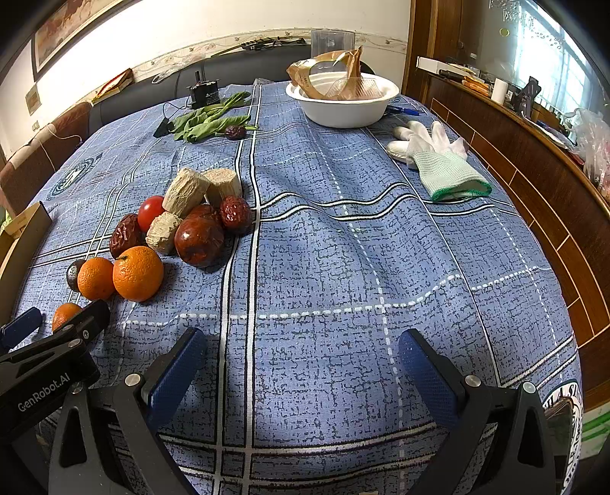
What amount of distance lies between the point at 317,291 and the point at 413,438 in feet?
0.305

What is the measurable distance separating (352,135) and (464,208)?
0.150 meters

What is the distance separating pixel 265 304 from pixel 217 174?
0.369 ft

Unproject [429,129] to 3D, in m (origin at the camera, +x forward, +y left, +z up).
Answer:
(0.258, -0.184, 0.190)

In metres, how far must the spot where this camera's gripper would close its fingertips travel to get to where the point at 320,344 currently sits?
0.022

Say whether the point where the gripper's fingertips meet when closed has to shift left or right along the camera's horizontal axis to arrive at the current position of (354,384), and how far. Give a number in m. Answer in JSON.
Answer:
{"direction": "right", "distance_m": 0.023}

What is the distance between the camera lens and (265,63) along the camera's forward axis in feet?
2.788

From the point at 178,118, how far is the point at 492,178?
474mm

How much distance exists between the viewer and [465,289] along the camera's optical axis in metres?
0.102

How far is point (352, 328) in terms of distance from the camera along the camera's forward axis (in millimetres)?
113

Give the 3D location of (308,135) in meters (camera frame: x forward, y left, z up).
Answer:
(0.230, -0.008, 0.140)

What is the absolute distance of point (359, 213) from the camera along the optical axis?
16.5cm

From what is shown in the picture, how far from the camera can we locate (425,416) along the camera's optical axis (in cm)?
8.1

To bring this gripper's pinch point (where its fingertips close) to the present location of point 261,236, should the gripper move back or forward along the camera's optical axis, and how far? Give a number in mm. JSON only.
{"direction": "forward", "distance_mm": 19}

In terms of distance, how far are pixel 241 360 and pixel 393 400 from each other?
0.075m

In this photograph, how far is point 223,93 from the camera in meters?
0.416

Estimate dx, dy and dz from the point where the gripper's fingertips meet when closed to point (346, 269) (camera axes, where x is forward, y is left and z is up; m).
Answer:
(0.001, -0.024, 0.033)

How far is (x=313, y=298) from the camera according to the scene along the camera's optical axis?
0.410ft

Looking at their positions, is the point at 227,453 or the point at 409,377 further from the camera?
the point at 409,377

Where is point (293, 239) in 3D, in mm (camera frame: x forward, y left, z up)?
(148, 5, 15)

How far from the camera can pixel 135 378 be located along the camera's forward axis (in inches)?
2.41

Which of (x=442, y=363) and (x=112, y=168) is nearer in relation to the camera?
(x=442, y=363)

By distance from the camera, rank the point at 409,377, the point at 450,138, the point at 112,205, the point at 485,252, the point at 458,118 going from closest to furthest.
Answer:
the point at 409,377
the point at 485,252
the point at 112,205
the point at 450,138
the point at 458,118

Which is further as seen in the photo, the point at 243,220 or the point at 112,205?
the point at 112,205

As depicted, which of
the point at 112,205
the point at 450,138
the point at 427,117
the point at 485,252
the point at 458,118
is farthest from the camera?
the point at 458,118

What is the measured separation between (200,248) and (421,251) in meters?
0.129

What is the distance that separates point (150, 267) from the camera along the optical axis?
11.6 cm
